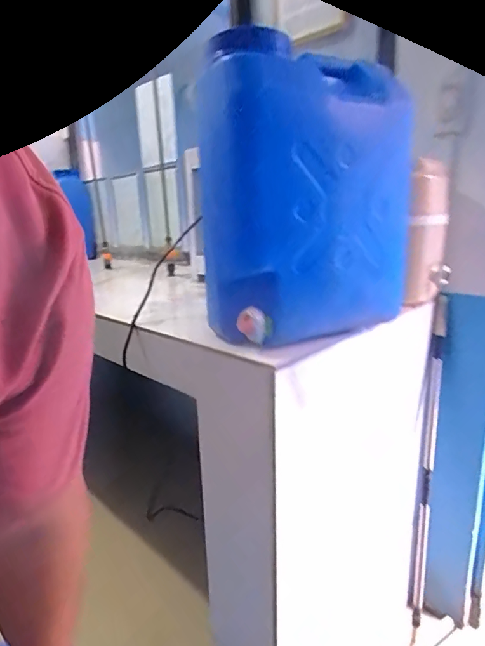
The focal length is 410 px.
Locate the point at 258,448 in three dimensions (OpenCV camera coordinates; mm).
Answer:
(23, 183, 603)

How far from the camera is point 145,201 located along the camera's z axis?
1.682 meters

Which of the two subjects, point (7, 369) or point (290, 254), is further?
point (290, 254)

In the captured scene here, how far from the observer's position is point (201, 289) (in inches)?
43.84

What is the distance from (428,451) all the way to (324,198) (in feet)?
2.371

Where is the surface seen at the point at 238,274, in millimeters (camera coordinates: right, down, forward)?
(-6, -71, 606)

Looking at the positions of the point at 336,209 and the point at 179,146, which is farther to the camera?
the point at 179,146

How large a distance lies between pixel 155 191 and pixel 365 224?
4.101ft

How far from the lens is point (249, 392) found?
23.49 inches

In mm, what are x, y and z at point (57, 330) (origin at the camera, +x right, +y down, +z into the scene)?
(-112, 4, 250)

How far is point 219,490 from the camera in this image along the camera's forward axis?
0.691m

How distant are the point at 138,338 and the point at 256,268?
1.008 feet

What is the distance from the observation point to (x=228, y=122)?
1.905 ft

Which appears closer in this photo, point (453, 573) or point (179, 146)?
point (453, 573)

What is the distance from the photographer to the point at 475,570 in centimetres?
109.7

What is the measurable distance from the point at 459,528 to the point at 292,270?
0.980 meters

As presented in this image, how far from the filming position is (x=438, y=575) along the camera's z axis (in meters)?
1.132

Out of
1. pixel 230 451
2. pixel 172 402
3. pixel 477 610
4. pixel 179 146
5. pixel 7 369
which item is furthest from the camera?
pixel 179 146

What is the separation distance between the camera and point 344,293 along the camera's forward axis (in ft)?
2.030

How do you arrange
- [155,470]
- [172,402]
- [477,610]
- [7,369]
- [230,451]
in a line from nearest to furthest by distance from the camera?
[7,369]
[230,451]
[172,402]
[155,470]
[477,610]

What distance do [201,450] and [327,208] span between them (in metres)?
0.444

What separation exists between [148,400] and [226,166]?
45.1 centimetres

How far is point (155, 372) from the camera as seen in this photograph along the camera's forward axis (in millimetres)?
756
